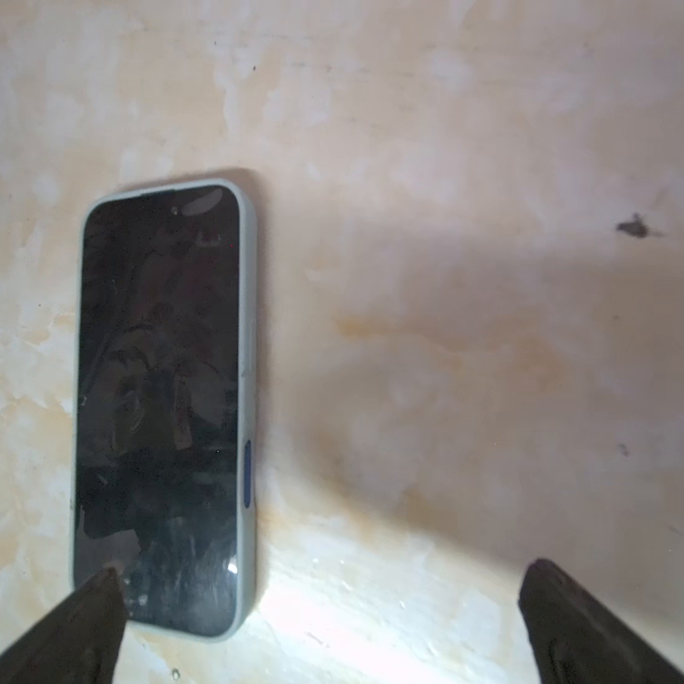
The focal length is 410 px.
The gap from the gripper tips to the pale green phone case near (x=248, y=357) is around 74mm.
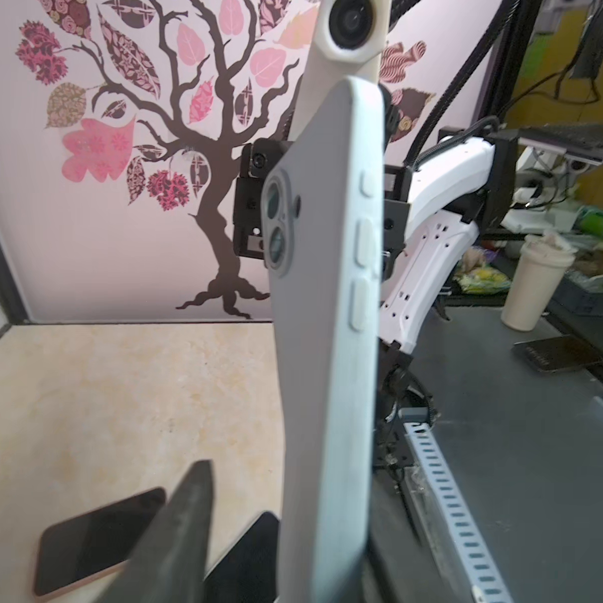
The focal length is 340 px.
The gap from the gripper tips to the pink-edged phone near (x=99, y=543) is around 441mm.
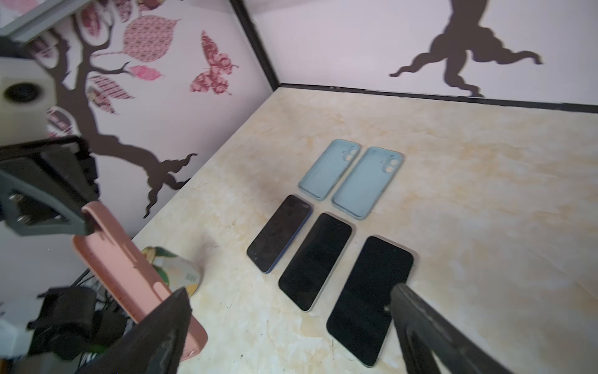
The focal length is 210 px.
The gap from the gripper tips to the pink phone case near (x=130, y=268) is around 153mm.
